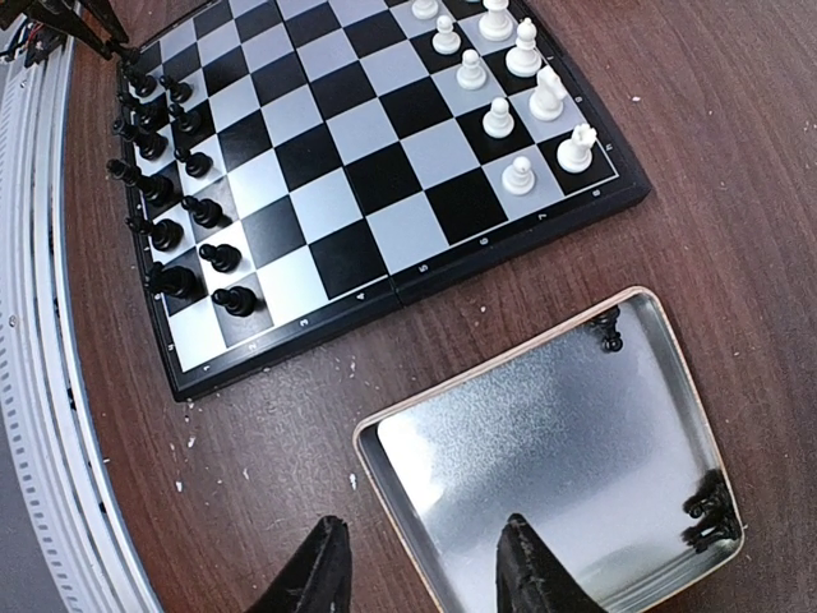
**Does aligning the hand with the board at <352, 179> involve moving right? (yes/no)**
no

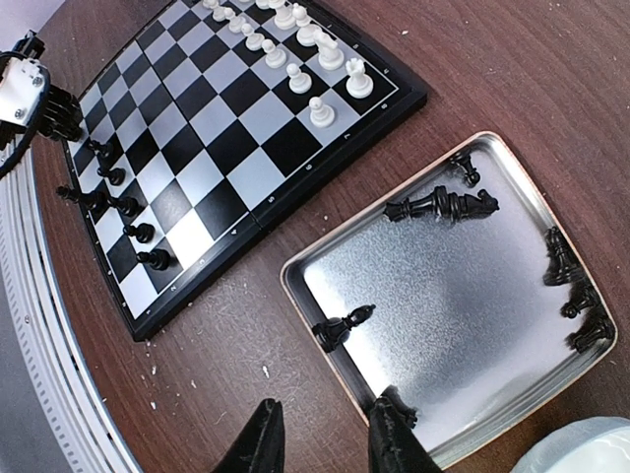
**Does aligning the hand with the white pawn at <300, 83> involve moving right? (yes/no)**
no

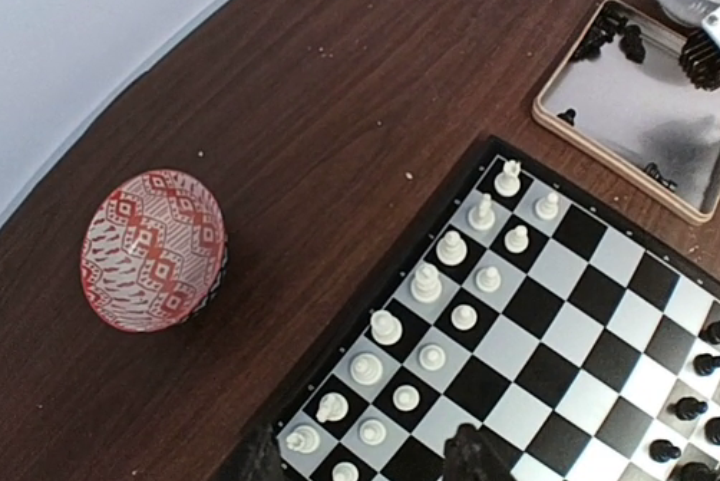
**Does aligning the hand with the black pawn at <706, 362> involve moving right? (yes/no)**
yes

